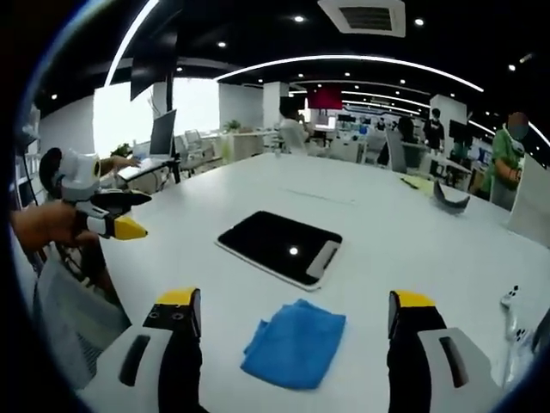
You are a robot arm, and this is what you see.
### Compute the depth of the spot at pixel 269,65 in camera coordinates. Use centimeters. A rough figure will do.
Somewhere near 390 centimeters.

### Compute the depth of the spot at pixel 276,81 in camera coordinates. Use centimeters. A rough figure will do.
Somewhere near 504 centimeters.

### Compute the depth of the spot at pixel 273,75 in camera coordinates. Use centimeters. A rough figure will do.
Somewhere near 461 centimeters.

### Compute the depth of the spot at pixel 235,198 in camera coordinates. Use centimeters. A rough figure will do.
Somewhere near 57 centimeters.

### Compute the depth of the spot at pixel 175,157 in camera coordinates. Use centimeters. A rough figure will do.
Somewhere near 84 centimeters.

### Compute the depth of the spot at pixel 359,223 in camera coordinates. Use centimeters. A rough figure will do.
Somewhere near 44 centimeters.

